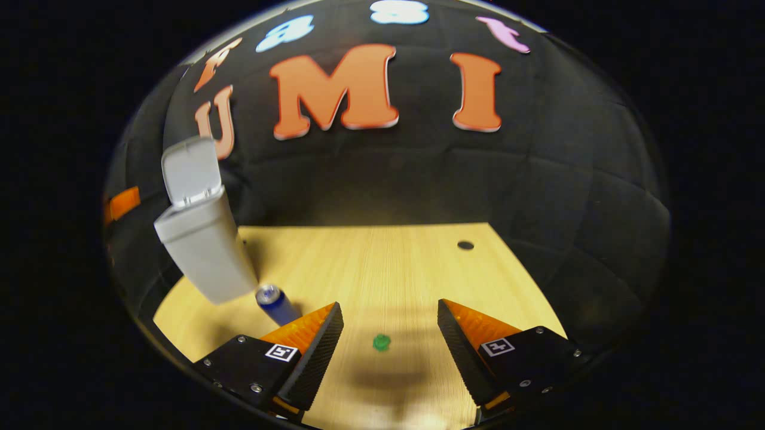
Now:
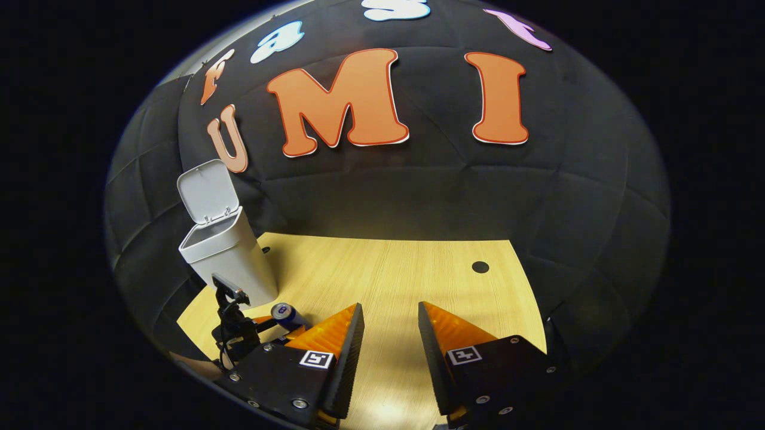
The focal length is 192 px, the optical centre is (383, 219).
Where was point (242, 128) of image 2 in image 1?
[235, 110]
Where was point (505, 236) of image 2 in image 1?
[484, 219]
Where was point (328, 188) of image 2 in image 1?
[315, 170]
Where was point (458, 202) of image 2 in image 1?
[437, 181]
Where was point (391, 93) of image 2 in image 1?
[386, 82]
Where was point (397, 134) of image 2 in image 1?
[388, 117]
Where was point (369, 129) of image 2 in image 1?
[362, 111]
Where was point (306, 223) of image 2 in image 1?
[285, 213]
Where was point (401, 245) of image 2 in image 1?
[385, 229]
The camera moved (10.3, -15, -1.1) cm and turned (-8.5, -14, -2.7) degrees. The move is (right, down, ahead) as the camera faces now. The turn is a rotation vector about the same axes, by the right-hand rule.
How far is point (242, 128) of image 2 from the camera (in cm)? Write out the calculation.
In image 1: (235, 110)
Lens distortion: too large to triangulate
Depth ~ 44.0 cm
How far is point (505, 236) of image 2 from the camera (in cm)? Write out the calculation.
In image 1: (484, 219)
Lens distortion: too large to triangulate
Depth ~ 55.4 cm
